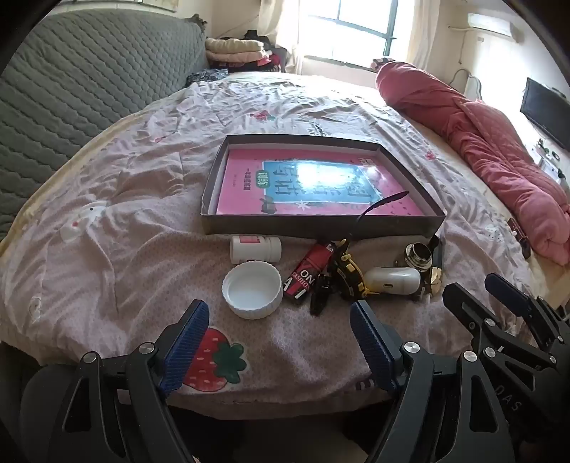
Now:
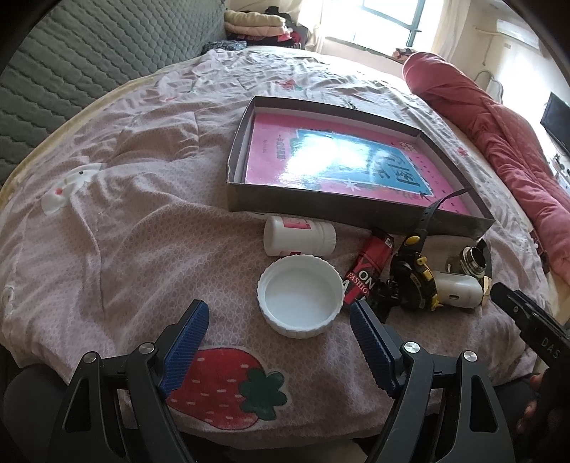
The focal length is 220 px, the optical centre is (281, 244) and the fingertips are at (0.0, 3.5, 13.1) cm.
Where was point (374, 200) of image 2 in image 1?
[320, 216]
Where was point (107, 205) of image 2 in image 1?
[116, 235]
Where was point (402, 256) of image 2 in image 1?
[334, 257]
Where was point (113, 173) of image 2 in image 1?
[118, 209]
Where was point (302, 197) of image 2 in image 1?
[259, 220]
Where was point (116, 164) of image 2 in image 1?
[119, 201]
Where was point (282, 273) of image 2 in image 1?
[240, 275]
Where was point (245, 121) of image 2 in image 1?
[219, 160]
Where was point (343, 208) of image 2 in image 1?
[292, 225]
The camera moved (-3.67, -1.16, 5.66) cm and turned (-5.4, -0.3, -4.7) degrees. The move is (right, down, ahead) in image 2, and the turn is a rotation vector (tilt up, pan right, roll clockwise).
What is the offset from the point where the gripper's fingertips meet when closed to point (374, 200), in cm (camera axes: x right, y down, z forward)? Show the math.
Match in image 1: (320, 216)
Lens distortion: too large to triangulate
Depth by eye ≈ 15.0 cm
Right of the camera ≈ 6.8 cm
Down from the camera ≈ -3.2 cm
From the fingertips = (right, down, depth) - fingertips = (6.8, -3.2, 15.0) - (0.0, 3.5, 13.1) = (6.8, -6.7, 1.9) cm
Would closing now pinch that exact spot? no
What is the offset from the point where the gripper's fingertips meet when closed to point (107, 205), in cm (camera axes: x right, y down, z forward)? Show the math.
Match in image 1: (116, 235)
Lens distortion: too large to triangulate
Depth by eye ≈ 15.0 cm
Right of the camera ≈ -15.7 cm
Down from the camera ≈ -3.5 cm
From the fingertips = (right, down, depth) - fingertips = (-15.7, -3.5, 15.0) - (0.0, 3.5, 13.1) = (-15.7, -7.0, 1.9) cm
Would closing now pinch that exact spot? no
